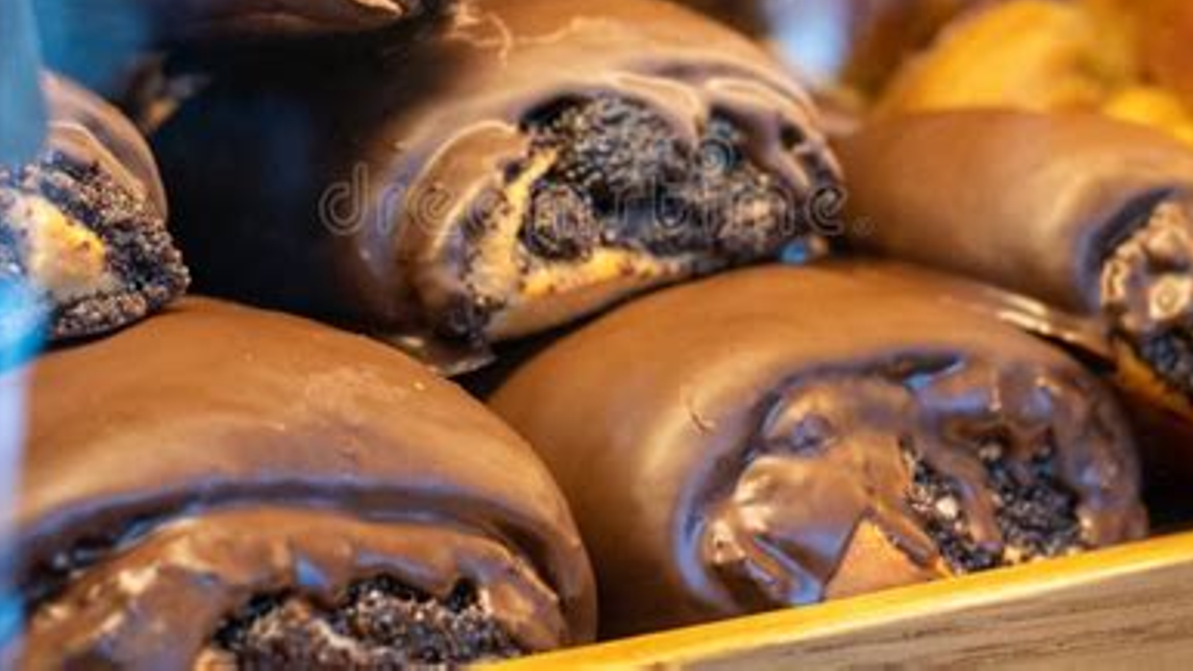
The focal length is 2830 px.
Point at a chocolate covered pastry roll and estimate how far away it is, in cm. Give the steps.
Position in the image: (499, 168)
Endpoints: (171, 193), (820, 137)
Span in pixels = √((820 - 171)² + (193 - 137)²) = 651 px
True span ≈ 10.3 cm
Depth = focal length · true span / span in pixels = 2830 · 10.3 / 651 = 44.8 cm
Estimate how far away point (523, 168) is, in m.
0.441
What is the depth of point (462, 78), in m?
0.446
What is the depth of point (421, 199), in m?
0.436
